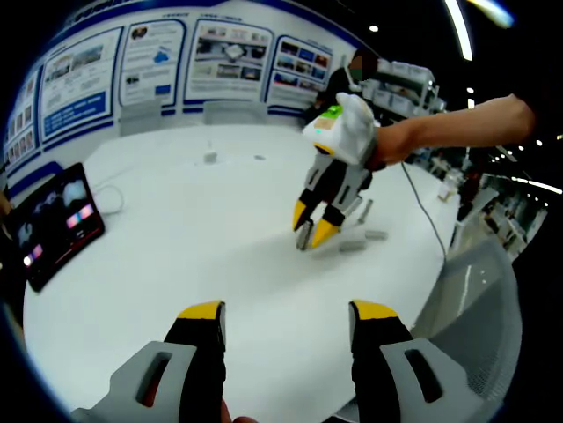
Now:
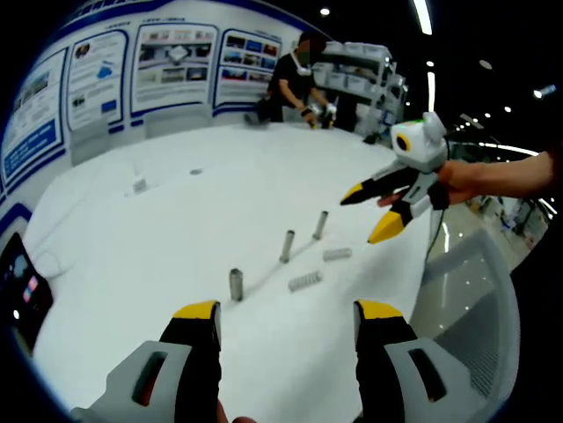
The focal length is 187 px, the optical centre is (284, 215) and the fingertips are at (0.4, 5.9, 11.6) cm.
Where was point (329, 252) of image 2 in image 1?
[371, 232]
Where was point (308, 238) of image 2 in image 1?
[355, 220]
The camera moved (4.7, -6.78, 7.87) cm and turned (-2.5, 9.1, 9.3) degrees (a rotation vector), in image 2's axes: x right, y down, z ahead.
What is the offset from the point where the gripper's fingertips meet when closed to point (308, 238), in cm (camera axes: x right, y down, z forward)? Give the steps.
In image 1: (355, 220)
Lens distortion: small
Corrected for the turn = (355, 220) rotated by (2.5, -9.1, -9.3) degrees = (322, 203)
Parallax in y = 203 - 238 = -35 px
Pixels from centre = 203 - 215 = -12 px
Depth = (focal length * move down - pixels from centre * move ahead) / parallax = (187 * (-6.78) - (-12) * 7.87) / (-35) = (-1267.86 - (-94.44)) / (-35) = -1173.42 / (-35) = 33.5 cm
Right of the camera = (x - centre x) * depth / focal length = (308 - 284) * 33.5 / 187 = 4.3 cm
Down from the camera = (y - centre y) * depth / focal length = (238 - 215) * 33.5 / 187 = 4.1 cm
From the fingertips = (right, down, depth) - fingertips = (4.3, 4.1, 33.5) - (0.4, 5.9, 11.6) = (3.9, -1.8, 21.9) cm
Between the fingers? no
